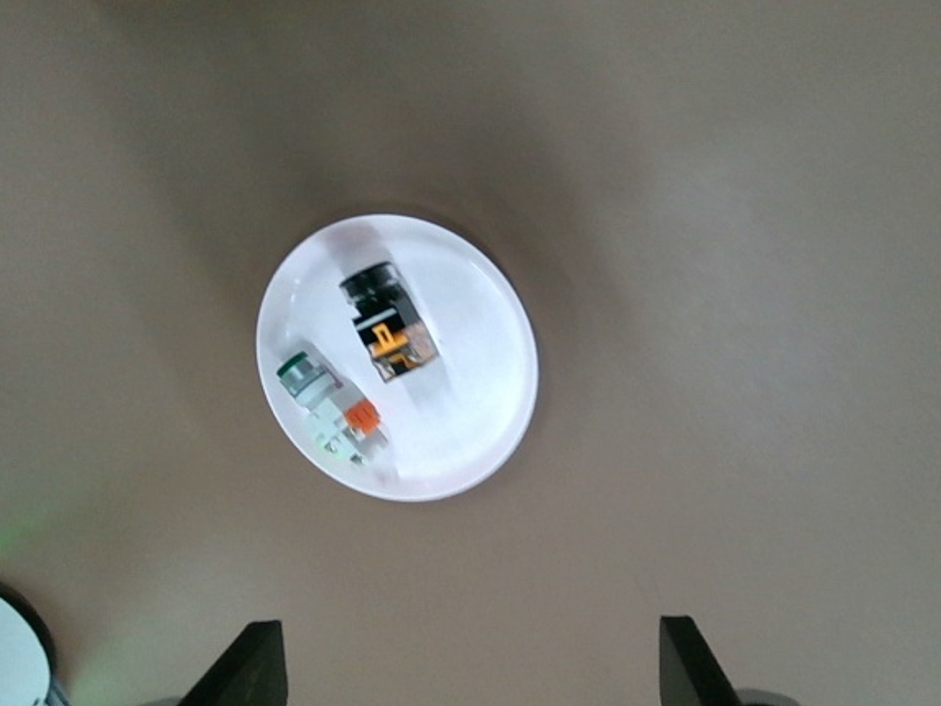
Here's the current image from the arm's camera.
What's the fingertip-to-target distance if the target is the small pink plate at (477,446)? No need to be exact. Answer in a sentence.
From the fingertips, the distance to the small pink plate at (477,446) comes to 25 centimeters.
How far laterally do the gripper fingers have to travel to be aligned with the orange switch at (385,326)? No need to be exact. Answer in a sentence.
The lateral offset of the orange switch at (385,326) from the gripper fingertips is 6 centimeters left.
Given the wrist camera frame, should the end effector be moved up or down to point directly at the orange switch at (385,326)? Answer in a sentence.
In the gripper's camera frame, the direction toward the orange switch at (385,326) is up.
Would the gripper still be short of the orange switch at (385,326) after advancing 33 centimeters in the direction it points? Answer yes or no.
No
